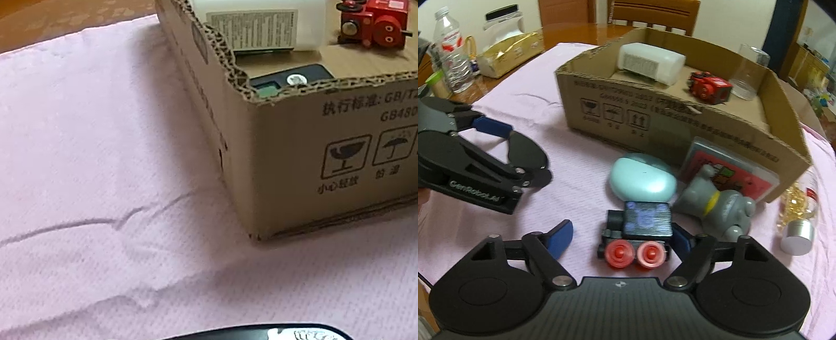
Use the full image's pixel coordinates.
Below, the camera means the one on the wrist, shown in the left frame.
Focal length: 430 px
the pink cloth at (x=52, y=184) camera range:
8.5 inches.
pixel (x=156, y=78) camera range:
11.0 inches.
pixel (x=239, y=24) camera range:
9.3 inches.
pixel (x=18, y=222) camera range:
7.8 inches.
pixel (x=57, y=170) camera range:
8.8 inches.
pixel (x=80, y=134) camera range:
9.6 inches.
